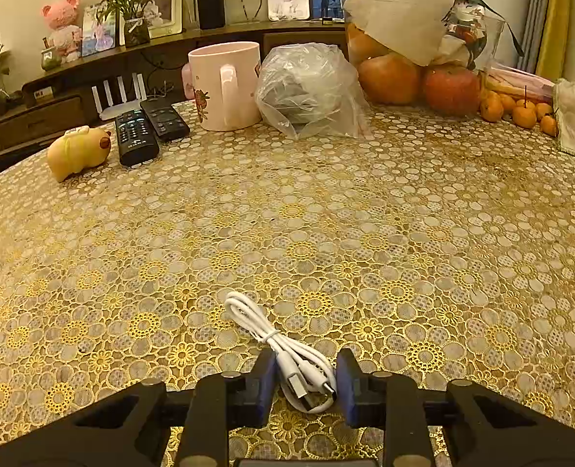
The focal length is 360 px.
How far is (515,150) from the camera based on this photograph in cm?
35.9

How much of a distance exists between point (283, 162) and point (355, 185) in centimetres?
7.6

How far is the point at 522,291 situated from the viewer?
0.635 feet

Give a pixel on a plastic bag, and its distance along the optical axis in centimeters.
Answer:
(309, 92), 35.6 centimeters

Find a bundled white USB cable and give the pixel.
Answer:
(283, 345)

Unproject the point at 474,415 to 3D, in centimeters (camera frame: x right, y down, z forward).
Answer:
(4.3, 4.1, 6.8)

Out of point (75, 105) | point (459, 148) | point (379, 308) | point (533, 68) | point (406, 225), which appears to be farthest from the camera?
point (75, 105)

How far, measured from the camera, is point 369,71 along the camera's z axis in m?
0.436

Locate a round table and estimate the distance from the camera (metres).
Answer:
(407, 219), 0.257 metres

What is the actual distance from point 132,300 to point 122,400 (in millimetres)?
138

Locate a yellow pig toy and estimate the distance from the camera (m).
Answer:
[78,153], 0.340 m

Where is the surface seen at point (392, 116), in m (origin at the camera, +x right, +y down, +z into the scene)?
(0.130, -0.149, 0.429)

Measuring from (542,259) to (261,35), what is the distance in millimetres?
1475

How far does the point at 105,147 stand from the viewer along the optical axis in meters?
0.356

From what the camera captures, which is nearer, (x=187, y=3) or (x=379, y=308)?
(x=379, y=308)

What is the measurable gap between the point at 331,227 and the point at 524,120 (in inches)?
14.76

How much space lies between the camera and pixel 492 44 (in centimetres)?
39.7

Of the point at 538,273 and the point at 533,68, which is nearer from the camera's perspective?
the point at 538,273

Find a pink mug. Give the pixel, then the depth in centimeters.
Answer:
(227, 85), 33.8 centimeters

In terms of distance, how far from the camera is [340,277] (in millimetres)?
215

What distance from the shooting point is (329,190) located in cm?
29.1

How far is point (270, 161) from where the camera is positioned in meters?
0.339
